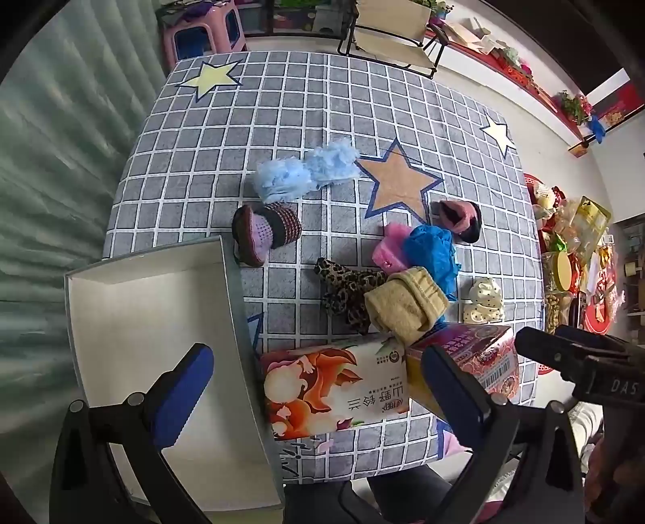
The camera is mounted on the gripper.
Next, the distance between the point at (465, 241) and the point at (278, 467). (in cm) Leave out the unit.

39.8

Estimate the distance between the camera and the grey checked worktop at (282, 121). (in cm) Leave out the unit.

32.6

